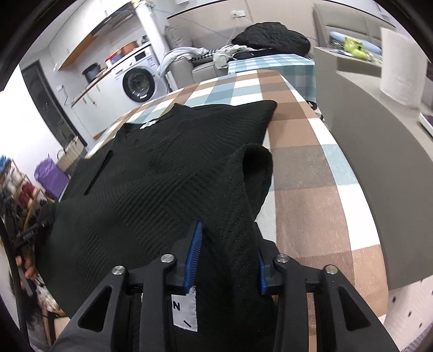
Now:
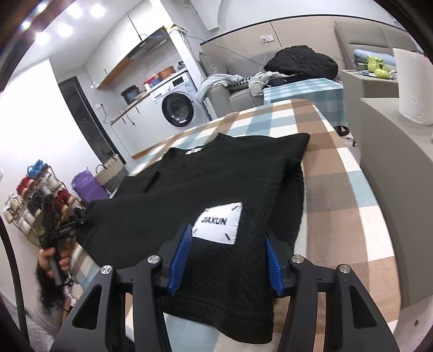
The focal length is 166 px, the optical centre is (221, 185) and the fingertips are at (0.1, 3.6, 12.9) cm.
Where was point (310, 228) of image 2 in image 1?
[280, 210]
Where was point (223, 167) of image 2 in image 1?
[178, 139]
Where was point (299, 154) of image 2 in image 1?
[264, 122]
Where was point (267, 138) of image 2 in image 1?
[227, 106]
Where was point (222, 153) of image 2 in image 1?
[177, 124]
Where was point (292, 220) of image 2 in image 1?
[259, 204]
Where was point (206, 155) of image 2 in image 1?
[161, 128]
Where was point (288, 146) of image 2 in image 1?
[252, 114]
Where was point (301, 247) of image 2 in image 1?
[270, 232]
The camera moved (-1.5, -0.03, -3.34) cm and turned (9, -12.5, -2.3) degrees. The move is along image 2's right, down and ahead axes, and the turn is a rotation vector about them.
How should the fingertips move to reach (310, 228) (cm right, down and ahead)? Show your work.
In image 1: (280, 210)
Lens distortion: too large to triangulate
Depth by eye ≈ 15.2 cm
Right of the camera ≈ 9.3 cm
Down from the camera ≈ 4.5 cm
Offset = (right, down, depth) - fingertips = (9.3, 4.5, 15.2) - (0.1, 3.6, 12.9) = (9.2, 0.9, 2.3) cm
Would the fingertips close on that exact spot? no
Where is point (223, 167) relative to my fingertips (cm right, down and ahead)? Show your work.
In image 1: (178, 139)
Lens distortion: small
Without the rotation = (178, 139) rotated by (-9, 12.5, 2.3) degrees = (217, 166)
Parallax in x = 217 - 223 = -6 px, too small to triangulate
Depth by eye ≈ 29.3 cm
Right of the camera = (x - centre x) · depth / focal length = (223 - 221) · 29.3 / 166 = 0.4 cm
Down from the camera = (y - centre y) · depth / focal length = (167 - 185) · 29.3 / 166 = -3.2 cm
Offset = (right, down, depth) - fingertips = (0.4, -3.2, 29.3) - (0.1, 3.6, 12.9) = (0.3, -6.8, 16.4) cm
Would the fingertips close on that exact spot? no
